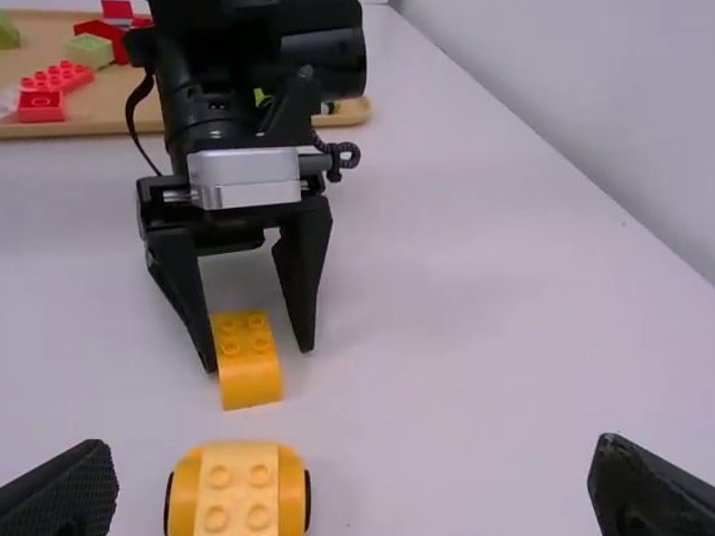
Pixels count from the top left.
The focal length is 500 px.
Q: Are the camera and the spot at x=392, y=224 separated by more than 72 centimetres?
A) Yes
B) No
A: B
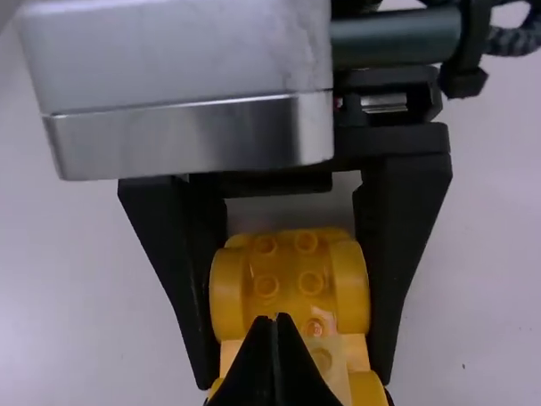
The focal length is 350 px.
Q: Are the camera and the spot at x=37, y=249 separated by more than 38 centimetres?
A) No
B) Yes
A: A
